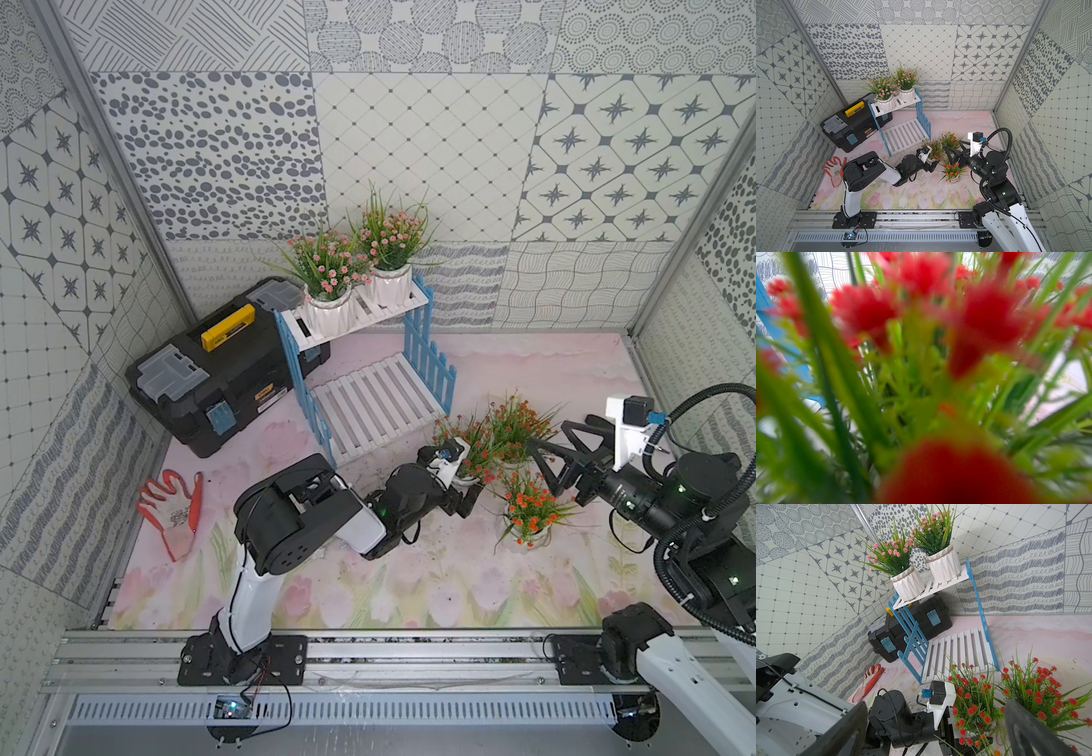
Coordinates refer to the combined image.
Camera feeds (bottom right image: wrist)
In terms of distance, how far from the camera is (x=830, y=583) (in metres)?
0.702

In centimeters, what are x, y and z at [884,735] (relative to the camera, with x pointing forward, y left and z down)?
(29.7, 7.8, 19.9)

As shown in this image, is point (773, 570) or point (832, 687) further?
point (832, 687)

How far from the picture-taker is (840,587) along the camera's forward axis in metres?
0.731

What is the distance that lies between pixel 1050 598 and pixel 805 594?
0.982m

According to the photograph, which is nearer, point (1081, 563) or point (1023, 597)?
point (1081, 563)

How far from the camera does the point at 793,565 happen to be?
61.6cm

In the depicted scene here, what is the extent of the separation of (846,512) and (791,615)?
20.99 inches

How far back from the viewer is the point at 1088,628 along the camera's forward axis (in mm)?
384

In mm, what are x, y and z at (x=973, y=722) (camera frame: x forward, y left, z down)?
(249, -89, 153)

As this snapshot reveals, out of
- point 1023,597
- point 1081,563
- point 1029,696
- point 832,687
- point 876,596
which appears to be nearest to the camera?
point 1029,696

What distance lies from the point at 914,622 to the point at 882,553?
0.310 metres

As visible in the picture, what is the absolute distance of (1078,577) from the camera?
1.304 ft

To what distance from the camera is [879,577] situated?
2.842 feet

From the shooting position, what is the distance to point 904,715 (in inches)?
10.84

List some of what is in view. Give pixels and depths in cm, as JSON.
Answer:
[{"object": "rack", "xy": [957, 652], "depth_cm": 55.9}]

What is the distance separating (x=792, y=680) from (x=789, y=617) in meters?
0.495

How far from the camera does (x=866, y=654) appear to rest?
83.6cm
